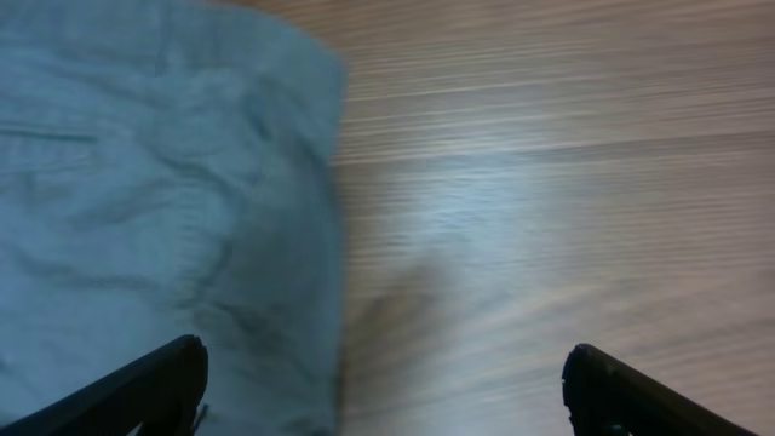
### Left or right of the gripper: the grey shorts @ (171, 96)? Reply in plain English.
To center on the grey shorts, the arm must translate left.

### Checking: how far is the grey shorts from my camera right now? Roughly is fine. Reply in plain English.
Looking through the camera, the grey shorts are about 0.23 meters away.

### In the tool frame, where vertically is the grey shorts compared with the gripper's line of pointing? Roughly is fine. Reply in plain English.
Aligning the fingers with the grey shorts, as seen in the wrist camera, takes a vertical move of 0.04 meters up.

